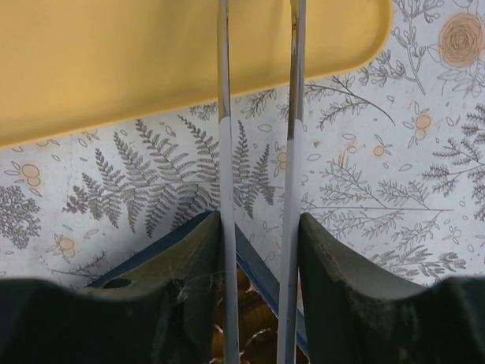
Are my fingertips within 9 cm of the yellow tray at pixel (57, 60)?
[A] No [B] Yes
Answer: A
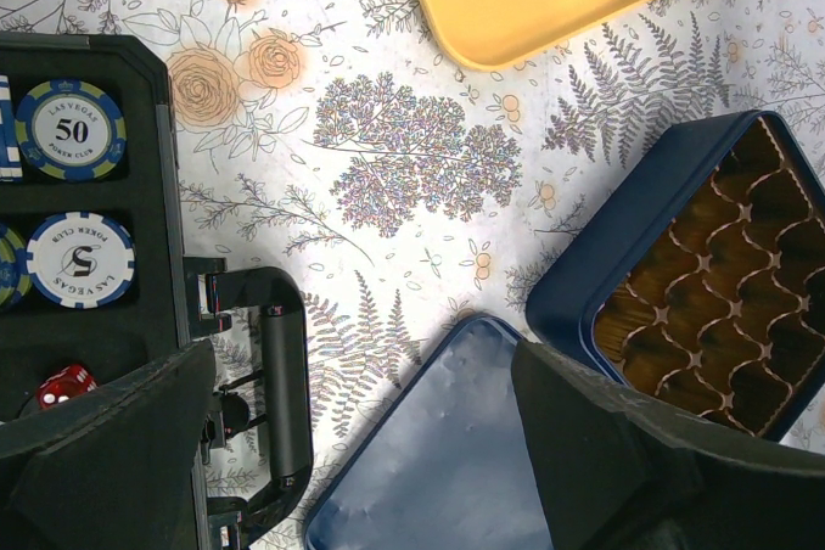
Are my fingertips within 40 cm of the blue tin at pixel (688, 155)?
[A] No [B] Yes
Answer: B
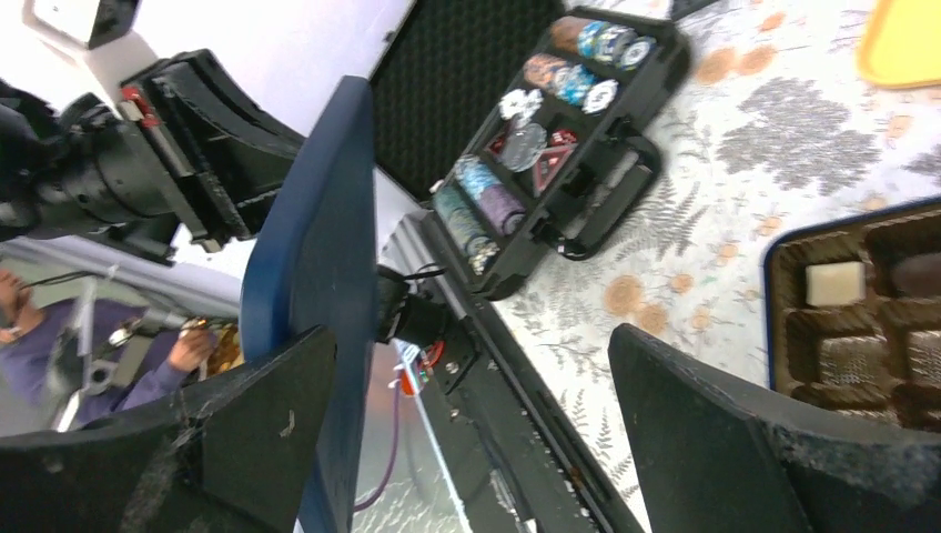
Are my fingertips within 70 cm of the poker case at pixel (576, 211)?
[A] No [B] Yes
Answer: B
